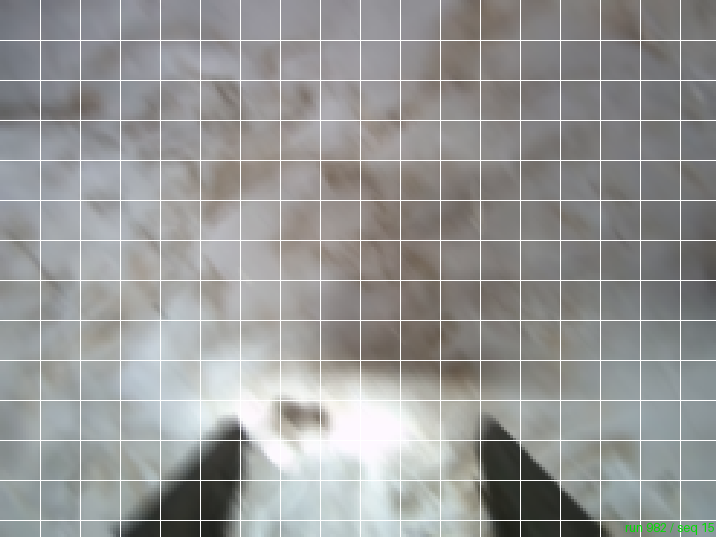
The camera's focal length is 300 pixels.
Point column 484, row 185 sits 0.133m from the camera.
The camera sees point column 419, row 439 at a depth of 0.140m.
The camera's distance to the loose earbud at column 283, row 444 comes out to 0.141m.
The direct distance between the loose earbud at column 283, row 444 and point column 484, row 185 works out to 0.144m.
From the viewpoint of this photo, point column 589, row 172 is 0.129m away.
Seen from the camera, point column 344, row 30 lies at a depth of 0.134m.
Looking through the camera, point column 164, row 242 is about 0.144m away.
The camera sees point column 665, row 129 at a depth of 0.126m.
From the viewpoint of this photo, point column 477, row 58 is 0.130m away.
